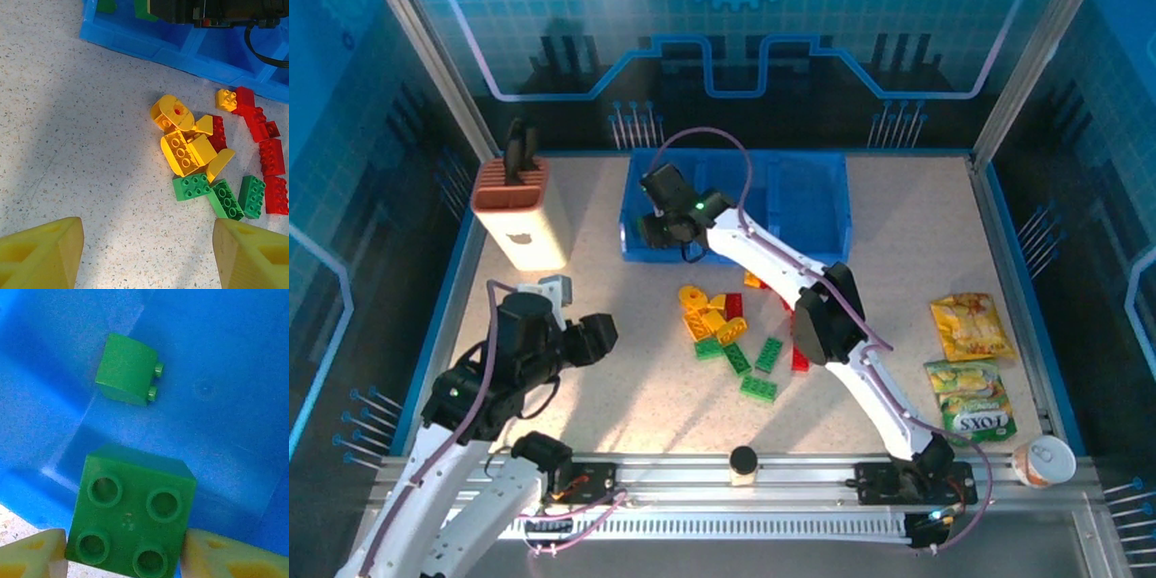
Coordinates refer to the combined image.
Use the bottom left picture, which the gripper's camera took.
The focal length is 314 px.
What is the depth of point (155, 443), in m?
0.198
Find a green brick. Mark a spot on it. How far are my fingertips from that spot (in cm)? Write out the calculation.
Where the fingertips would meet: at (123, 544), depth: about 9.3 cm
Green brick: at (132, 518), depth: about 8.6 cm
Ahead = object depth - fingertip depth = 8.6 - 9.3 = -0.7 cm
Right of the fingertips: about 0.2 cm
Down from the fingertips: about -1.0 cm
Total distance = sqrt(ahead^2 + right^2 + down^2) = sqrt((-0.7)^2 + 0.2^2 + (-1.0)^2) = 1.2 cm
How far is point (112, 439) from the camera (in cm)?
20.3
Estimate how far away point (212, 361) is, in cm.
20.3
